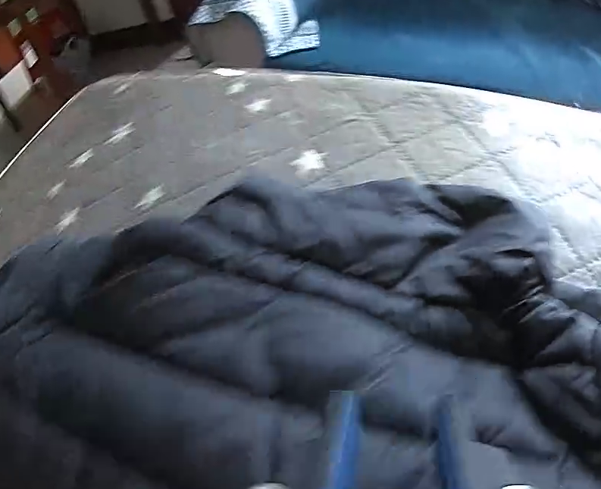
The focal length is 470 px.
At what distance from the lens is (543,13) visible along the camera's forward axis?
958 mm

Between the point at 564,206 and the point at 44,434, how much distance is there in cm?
30.4

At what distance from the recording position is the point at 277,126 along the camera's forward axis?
35.8 centimetres

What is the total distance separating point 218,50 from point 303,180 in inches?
35.60

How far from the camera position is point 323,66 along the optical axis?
95.2cm

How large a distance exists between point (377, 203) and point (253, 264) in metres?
0.075

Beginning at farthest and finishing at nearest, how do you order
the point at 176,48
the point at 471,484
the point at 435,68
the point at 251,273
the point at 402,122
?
the point at 176,48 > the point at 435,68 > the point at 402,122 > the point at 251,273 > the point at 471,484

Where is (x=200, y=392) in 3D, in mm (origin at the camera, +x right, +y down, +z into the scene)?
(-43, 59, 180)

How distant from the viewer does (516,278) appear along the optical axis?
188 mm

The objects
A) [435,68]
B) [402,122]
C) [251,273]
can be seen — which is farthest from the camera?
[435,68]

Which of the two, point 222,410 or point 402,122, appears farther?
point 402,122

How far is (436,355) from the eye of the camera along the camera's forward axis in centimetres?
18.1

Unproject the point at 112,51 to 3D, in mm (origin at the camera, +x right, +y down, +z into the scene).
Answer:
(-1120, -1097, 2344)

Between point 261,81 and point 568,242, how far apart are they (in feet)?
1.011

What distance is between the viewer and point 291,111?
0.367 meters

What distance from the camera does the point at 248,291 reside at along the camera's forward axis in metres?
0.217

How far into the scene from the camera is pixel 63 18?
6.815ft

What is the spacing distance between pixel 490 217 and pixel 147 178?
10.32 inches

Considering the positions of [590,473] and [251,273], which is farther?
[251,273]

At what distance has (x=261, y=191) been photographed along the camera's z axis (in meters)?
0.259

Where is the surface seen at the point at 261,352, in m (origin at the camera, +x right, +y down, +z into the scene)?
(-0.017, 0.044, 0.187)

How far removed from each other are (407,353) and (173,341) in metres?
0.104

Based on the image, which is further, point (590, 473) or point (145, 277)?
point (145, 277)
